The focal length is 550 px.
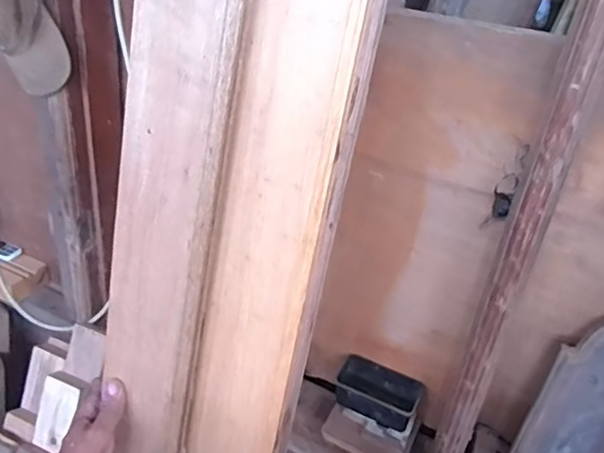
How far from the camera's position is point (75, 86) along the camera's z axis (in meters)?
0.914

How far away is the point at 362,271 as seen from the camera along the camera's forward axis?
0.945m

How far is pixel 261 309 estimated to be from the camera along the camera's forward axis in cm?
56.8

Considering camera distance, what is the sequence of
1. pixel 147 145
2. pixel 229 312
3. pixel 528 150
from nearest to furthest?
1. pixel 147 145
2. pixel 229 312
3. pixel 528 150

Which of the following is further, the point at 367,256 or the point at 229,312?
the point at 367,256

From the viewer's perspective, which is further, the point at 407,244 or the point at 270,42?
the point at 407,244

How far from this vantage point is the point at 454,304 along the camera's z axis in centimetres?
87.5

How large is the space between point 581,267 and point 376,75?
39.4 centimetres

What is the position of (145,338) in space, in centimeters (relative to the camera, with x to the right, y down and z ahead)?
(-16.7, 11.9, 59.1)

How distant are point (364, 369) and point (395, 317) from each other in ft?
0.445

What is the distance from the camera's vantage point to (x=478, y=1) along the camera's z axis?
70.7 centimetres

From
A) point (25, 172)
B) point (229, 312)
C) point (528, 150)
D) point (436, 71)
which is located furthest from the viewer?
point (25, 172)

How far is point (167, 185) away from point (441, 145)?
43.7 cm

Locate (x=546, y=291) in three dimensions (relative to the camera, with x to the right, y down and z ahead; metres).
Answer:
(0.360, 0.095, 0.825)

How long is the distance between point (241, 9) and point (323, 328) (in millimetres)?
693

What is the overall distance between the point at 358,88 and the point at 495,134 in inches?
12.53

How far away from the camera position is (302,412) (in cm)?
104.3

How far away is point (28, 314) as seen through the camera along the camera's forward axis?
4.145 feet

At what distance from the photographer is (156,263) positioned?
1.829ft

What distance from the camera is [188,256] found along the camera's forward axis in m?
0.537

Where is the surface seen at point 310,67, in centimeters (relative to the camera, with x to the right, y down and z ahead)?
(0.7, -13.8, 47.6)

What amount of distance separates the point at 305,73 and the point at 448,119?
35.9cm

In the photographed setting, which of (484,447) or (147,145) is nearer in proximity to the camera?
(147,145)
